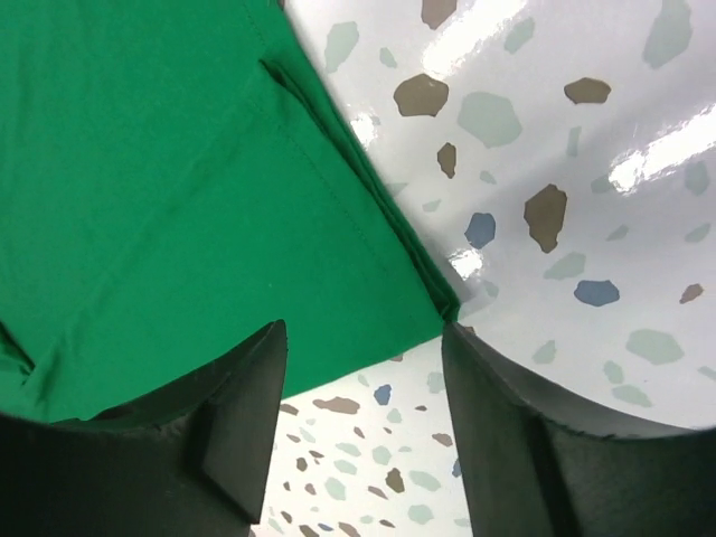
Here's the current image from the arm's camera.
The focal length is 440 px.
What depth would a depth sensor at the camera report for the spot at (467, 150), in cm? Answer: Roughly 16.9 cm.
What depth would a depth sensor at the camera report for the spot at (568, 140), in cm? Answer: Roughly 15.4 cm.
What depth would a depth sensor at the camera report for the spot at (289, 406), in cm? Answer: Roughly 27.5 cm.
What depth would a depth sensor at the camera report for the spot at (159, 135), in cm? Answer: Roughly 22.3 cm.
